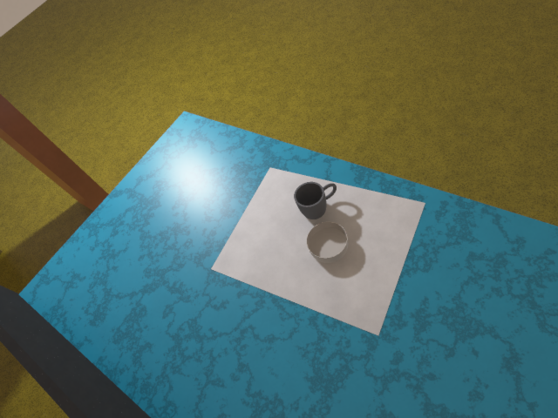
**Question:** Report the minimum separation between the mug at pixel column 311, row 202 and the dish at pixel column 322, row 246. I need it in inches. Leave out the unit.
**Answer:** 1.3

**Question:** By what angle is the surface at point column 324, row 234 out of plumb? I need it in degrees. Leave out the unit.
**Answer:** 89

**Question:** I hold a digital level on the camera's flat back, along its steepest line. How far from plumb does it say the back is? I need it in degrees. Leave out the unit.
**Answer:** 53

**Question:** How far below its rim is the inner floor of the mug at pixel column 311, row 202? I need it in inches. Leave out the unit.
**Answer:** 2.9

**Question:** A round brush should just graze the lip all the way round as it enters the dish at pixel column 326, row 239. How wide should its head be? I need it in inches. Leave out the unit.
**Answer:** 4.1

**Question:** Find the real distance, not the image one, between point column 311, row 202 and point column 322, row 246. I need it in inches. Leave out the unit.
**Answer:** 5.9

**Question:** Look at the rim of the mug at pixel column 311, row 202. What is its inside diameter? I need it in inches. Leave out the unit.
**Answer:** 2.9

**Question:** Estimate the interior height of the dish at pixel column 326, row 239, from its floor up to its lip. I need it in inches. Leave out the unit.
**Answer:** 1.1

